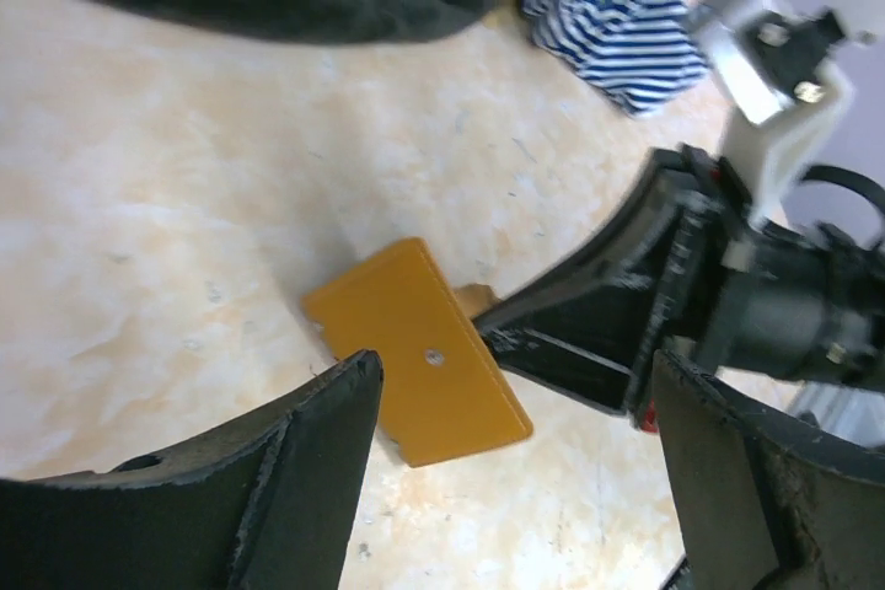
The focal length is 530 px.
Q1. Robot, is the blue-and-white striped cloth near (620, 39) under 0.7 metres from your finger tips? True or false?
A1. True

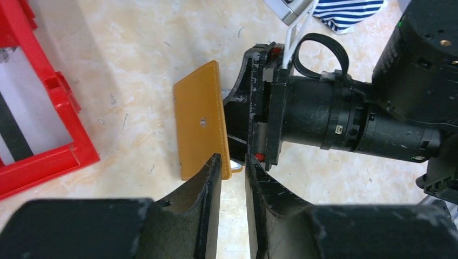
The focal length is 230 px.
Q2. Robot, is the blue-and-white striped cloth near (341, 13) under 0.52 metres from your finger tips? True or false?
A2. True

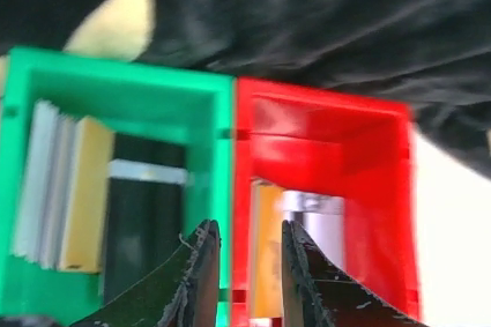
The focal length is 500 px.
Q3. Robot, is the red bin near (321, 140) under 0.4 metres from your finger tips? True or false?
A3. True

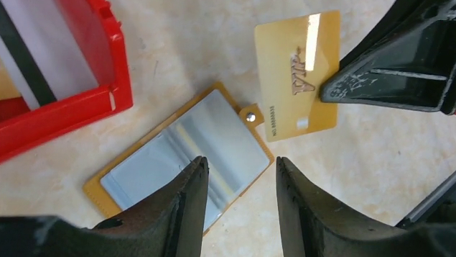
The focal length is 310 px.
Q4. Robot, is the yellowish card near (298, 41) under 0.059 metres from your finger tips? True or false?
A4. False

